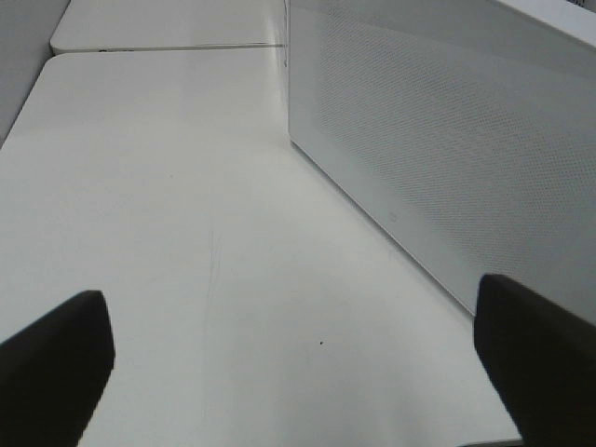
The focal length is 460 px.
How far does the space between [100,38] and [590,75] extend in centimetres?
69.2

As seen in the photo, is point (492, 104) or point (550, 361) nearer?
point (550, 361)

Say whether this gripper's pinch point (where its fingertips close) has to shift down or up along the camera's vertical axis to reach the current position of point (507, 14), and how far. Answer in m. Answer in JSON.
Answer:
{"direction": "up", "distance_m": 0.135}

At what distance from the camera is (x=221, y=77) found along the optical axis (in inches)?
25.82

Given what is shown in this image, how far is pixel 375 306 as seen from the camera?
416mm

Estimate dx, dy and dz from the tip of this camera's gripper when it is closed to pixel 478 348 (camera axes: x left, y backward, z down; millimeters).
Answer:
(-48, -1, 7)

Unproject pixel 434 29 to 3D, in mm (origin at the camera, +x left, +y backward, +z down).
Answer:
(-90, -300, -113)

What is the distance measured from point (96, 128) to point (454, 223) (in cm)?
44.6

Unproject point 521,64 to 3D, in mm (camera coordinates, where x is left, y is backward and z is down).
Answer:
(-126, -260, -78)

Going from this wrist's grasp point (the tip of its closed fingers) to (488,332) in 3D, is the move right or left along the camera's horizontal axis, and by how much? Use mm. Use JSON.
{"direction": "right", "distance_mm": 48}

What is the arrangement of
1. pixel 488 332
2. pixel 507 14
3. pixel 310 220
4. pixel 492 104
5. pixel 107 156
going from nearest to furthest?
pixel 488 332 < pixel 507 14 < pixel 492 104 < pixel 310 220 < pixel 107 156

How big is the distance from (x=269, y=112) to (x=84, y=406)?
0.525m

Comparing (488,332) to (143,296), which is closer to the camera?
(488,332)

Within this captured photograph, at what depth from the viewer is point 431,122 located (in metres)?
0.339

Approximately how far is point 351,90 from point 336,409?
0.262 m

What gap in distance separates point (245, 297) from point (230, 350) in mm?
51

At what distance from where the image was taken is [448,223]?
1.223ft

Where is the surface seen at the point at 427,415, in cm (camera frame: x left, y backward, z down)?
(-10.1, -35.4, 16.3)

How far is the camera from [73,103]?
2.014ft

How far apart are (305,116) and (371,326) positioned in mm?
227

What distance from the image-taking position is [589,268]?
0.280 metres

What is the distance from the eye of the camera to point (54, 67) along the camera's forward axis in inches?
26.34

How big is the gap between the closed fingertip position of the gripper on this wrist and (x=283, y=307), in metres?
0.301

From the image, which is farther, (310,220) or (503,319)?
(310,220)

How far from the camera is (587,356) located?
81 mm

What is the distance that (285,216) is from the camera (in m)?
0.486

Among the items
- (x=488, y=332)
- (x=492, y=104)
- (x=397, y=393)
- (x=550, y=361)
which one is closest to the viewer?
(x=550, y=361)
